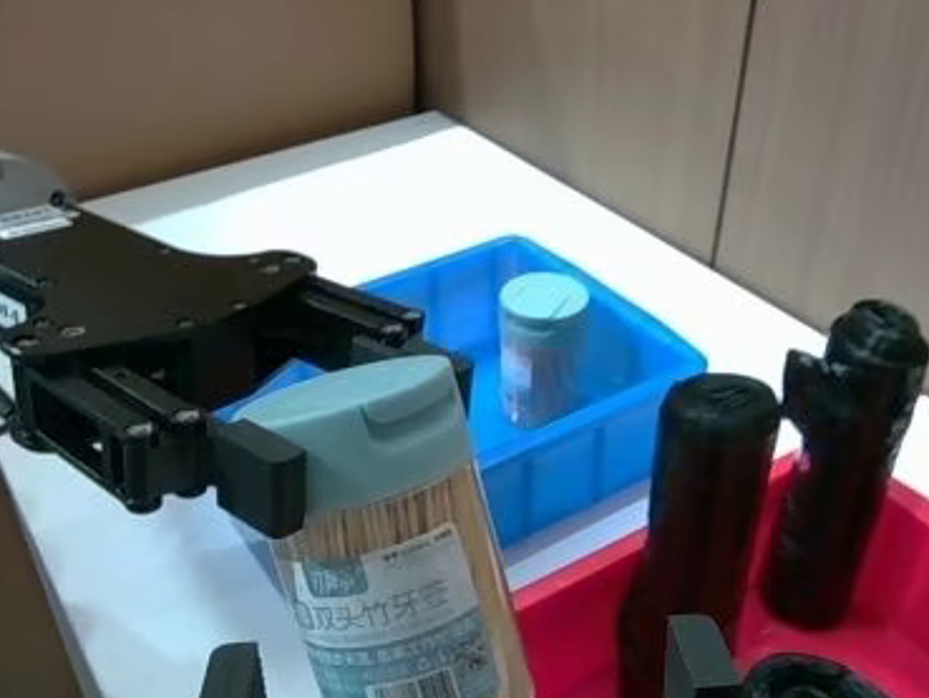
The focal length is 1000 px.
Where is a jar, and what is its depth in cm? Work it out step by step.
Position in the image: (394, 578)
Edges: (286, 595), (491, 544)
Size in the image = √((491 − 286)² + (595 − 544)²) = 211 px
Physical size ≈ 4.5 cm
Depth = focal length × physical size ÷ size in the image = 1000 × 4.5 ÷ 211 = 21.3 cm
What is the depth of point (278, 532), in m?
0.193
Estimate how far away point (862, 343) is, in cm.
39.2
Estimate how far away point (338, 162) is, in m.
0.892
